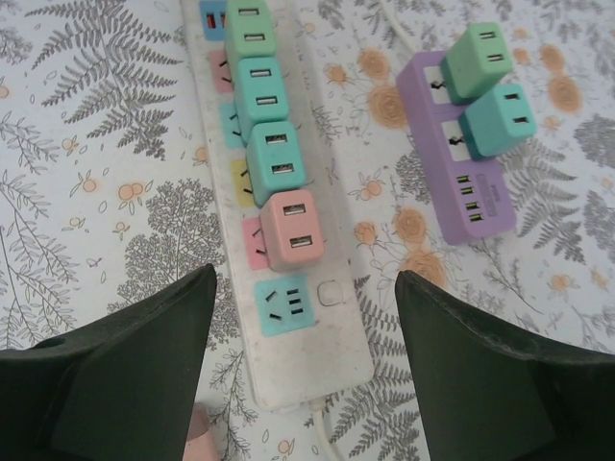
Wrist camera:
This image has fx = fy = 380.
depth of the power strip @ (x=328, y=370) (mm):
238
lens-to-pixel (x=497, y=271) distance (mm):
316
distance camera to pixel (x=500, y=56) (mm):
268
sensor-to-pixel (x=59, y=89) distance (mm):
268
